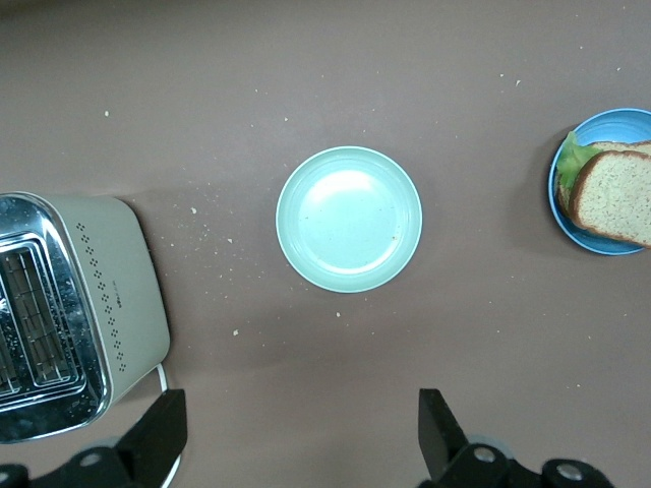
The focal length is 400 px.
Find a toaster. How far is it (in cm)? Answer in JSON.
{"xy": [84, 330], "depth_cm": 38.8}
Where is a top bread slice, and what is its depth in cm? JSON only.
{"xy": [611, 192], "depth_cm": 49.8}
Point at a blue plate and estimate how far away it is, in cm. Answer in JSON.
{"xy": [349, 214], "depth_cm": 55.1}
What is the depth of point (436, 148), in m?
0.55
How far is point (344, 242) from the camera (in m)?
0.56
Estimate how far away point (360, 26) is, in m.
0.53
